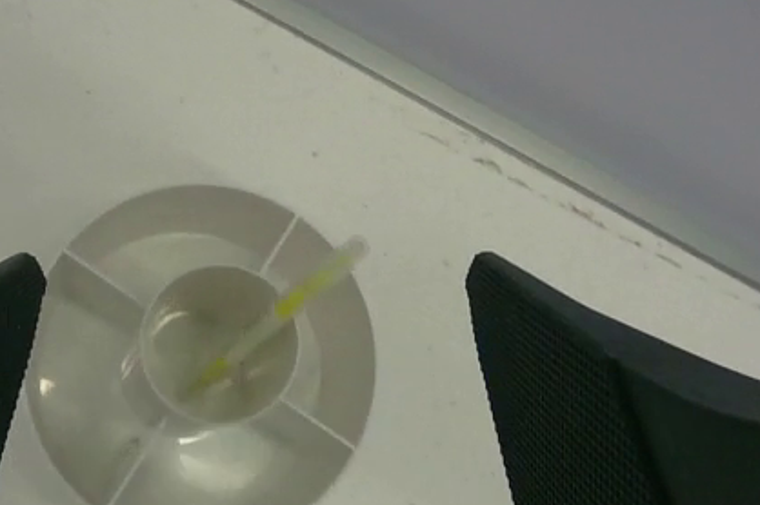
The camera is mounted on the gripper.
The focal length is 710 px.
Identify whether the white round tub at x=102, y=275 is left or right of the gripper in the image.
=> left
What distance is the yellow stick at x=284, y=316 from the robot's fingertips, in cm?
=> 13.0
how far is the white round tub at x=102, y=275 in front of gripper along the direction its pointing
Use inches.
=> 3.4
